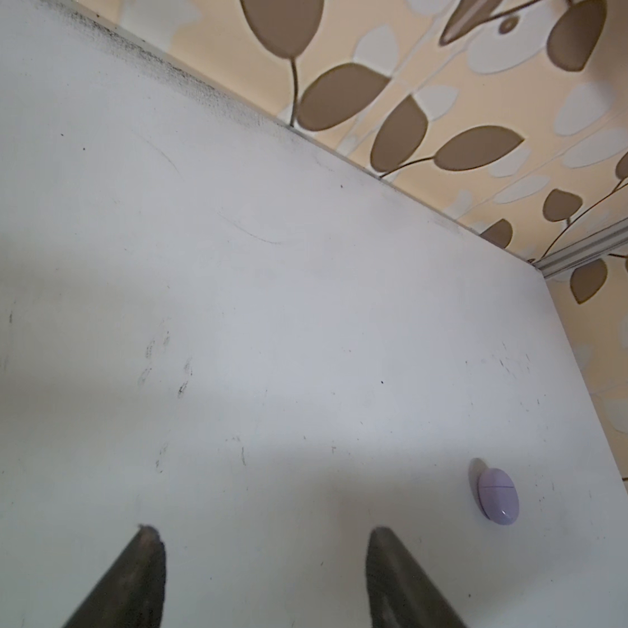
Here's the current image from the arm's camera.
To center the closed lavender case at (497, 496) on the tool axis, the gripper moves 9 in right and 8 in down.
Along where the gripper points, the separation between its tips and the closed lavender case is 8 in.
